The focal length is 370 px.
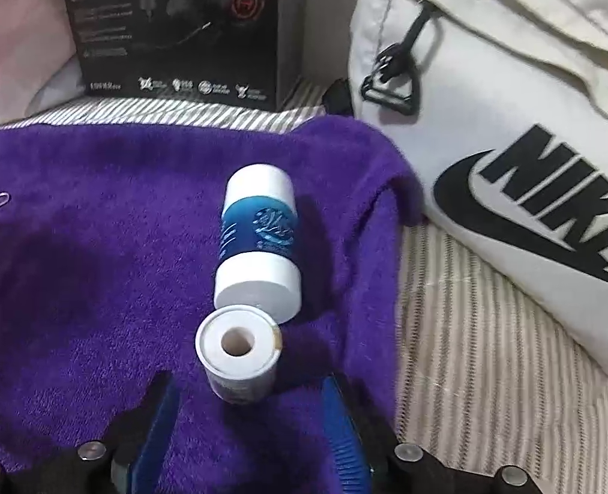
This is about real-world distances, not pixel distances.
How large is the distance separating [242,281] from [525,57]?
172 mm

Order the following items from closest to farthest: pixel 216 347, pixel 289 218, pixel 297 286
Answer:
pixel 216 347, pixel 297 286, pixel 289 218

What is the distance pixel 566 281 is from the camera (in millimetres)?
161

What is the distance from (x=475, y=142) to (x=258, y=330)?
139 millimetres

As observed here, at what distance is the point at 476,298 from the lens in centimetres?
19.3

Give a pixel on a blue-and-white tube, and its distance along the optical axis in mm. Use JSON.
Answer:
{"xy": [260, 245], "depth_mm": 149}

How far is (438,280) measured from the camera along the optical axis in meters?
0.199

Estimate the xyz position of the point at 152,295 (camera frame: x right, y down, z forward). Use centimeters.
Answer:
(-7.3, 2.3, 16.8)

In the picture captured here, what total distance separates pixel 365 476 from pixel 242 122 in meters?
0.281

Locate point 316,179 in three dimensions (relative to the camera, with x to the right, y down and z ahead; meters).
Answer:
(0.008, -0.038, 0.206)

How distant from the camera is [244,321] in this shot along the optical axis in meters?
0.130

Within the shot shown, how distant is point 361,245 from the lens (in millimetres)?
179

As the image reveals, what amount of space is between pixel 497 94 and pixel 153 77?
0.937ft

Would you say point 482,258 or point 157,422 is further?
point 482,258

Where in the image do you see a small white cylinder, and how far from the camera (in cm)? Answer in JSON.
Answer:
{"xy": [240, 356], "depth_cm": 12.9}

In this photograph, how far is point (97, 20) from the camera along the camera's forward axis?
256 millimetres

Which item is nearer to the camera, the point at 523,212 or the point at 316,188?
the point at 523,212

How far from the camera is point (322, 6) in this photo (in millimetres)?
303

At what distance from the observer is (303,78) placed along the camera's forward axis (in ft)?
1.194
